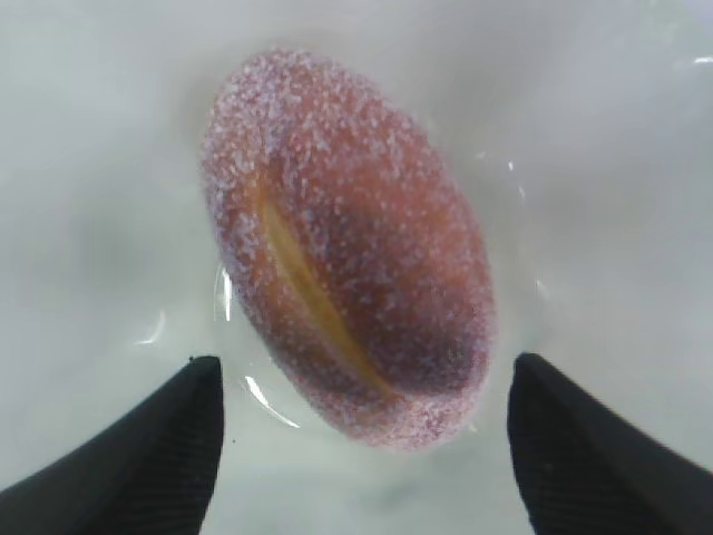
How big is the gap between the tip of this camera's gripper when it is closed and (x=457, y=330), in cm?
2.5

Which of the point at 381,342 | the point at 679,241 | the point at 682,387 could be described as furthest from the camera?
the point at 682,387

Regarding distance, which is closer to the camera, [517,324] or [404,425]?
[404,425]

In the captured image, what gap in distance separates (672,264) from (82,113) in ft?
0.57

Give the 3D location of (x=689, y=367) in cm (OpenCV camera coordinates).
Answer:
(11.8, 4.2, 19.7)

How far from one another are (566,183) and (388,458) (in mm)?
108

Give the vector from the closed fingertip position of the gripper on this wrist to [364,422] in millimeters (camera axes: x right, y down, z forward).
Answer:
(0, 9, 10)

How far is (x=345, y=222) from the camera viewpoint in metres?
0.12

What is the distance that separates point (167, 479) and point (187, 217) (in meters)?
0.09

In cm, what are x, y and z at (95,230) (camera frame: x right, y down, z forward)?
(-7.0, -0.5, 14.7)

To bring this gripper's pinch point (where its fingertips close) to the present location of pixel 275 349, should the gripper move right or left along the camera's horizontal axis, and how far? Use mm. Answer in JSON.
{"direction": "left", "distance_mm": 21}

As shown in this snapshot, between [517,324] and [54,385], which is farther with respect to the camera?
[517,324]

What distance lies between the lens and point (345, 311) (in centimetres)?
11.8

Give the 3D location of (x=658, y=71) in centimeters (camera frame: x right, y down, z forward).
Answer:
(8.0, -4.7, 14.7)

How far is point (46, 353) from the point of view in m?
0.14

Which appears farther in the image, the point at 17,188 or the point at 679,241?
the point at 679,241

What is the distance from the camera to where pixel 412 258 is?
120mm

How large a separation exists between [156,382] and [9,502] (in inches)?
3.93

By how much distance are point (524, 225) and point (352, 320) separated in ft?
0.29

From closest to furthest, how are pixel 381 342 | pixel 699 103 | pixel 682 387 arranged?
pixel 381 342, pixel 699 103, pixel 682 387

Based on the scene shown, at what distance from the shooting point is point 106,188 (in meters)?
0.15

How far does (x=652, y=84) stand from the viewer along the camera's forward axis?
14.9cm

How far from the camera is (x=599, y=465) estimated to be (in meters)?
0.08

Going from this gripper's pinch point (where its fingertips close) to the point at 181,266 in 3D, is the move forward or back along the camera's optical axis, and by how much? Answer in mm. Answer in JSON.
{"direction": "forward", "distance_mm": 48}

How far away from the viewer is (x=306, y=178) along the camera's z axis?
11.9 cm

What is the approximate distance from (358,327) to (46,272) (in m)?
0.08

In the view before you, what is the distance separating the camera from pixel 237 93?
0.14 metres
